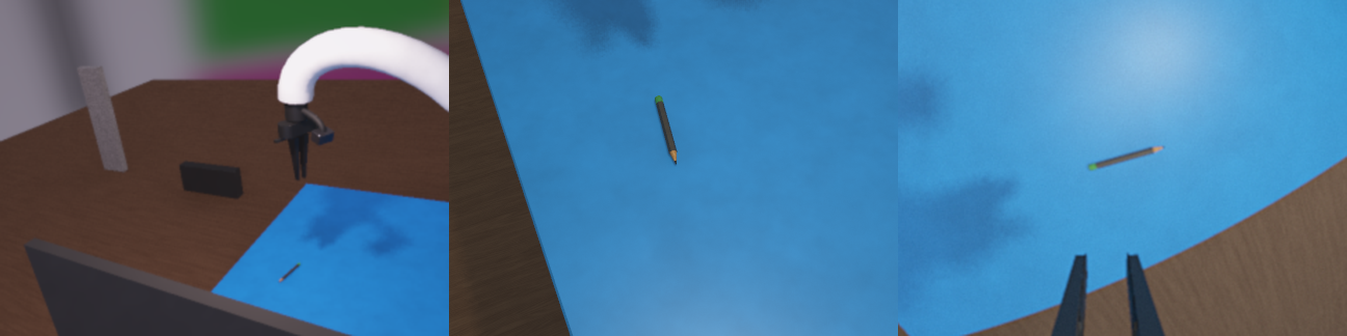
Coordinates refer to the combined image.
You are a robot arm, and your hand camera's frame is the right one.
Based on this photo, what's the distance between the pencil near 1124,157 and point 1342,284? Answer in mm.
about 1615 mm
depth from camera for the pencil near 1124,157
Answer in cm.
about 39.0 cm
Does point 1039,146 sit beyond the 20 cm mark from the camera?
yes
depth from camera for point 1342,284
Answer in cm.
about 140.4 cm
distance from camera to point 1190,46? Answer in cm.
about 36.3 cm
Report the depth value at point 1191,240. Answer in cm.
about 44.1 cm
